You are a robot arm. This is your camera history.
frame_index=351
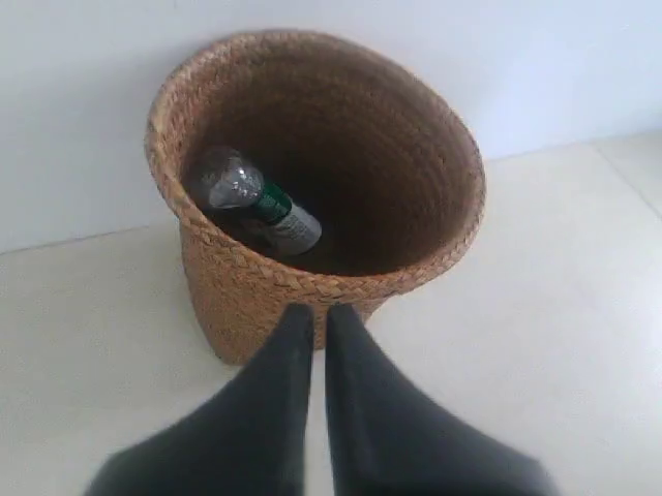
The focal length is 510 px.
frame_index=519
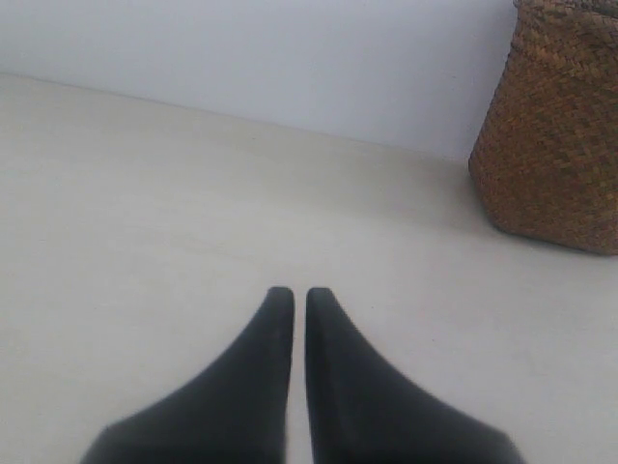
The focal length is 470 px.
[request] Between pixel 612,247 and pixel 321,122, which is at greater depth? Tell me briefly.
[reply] Probably pixel 321,122.
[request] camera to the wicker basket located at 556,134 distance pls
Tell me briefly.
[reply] Maybe 0.462 m.
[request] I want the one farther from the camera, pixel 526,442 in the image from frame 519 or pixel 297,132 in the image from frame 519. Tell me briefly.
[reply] Pixel 297,132 in the image from frame 519, I'd say.
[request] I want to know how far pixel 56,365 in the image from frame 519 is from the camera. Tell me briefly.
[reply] About 0.308 m.
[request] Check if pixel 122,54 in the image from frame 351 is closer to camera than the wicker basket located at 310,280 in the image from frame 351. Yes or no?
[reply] No.
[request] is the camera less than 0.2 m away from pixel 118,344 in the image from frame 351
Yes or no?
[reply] No.
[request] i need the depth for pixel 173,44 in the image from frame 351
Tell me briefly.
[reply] Roughly 0.420 m.
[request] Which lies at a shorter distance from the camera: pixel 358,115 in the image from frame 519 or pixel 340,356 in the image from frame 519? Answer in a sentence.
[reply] Pixel 340,356 in the image from frame 519 is nearer.
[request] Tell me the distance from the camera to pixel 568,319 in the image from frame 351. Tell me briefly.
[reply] 0.646 m or so.
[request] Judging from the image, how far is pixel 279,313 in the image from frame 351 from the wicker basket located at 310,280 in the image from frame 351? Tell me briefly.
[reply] Roughly 0.089 m in a straight line.
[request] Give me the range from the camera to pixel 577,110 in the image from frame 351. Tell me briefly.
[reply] 0.768 m or so.
